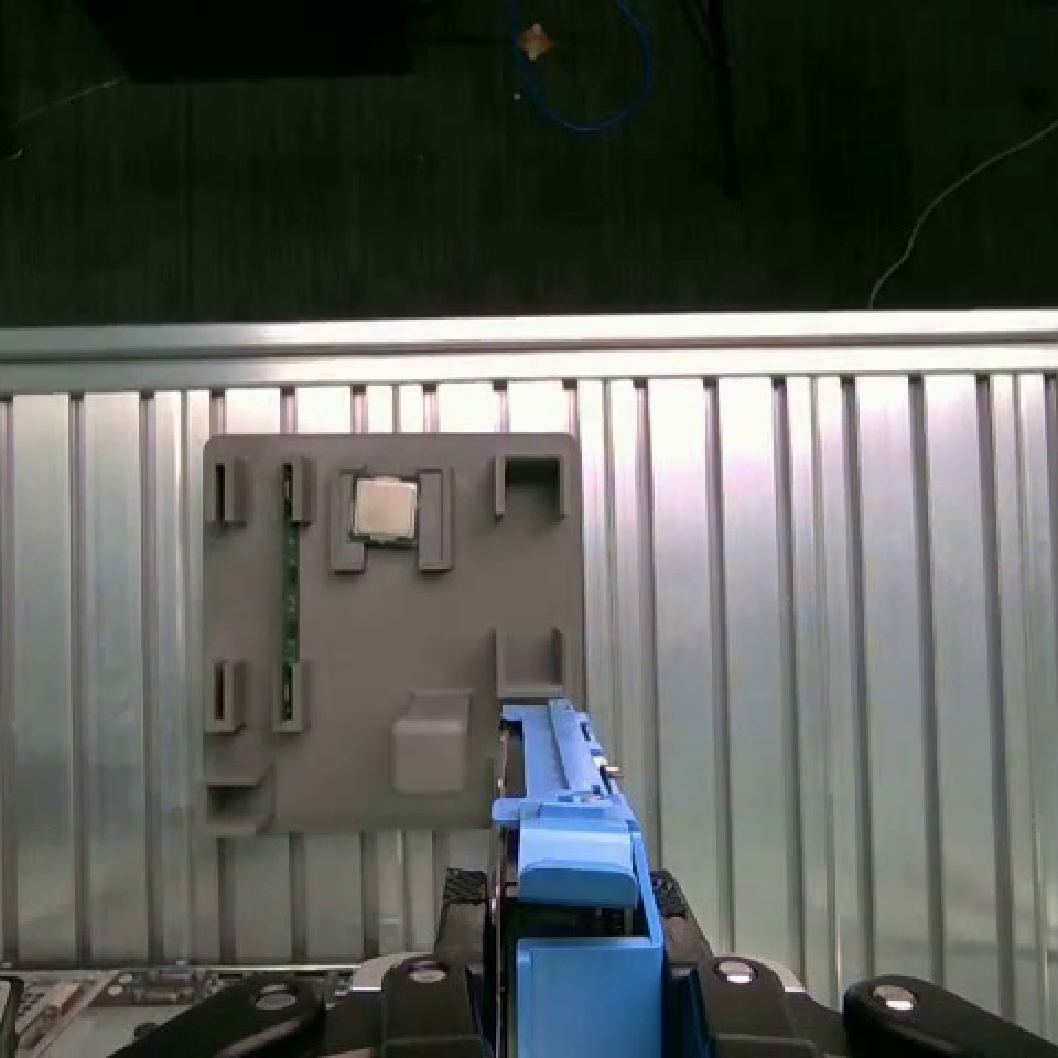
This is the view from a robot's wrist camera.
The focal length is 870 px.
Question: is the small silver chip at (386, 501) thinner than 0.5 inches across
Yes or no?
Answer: No

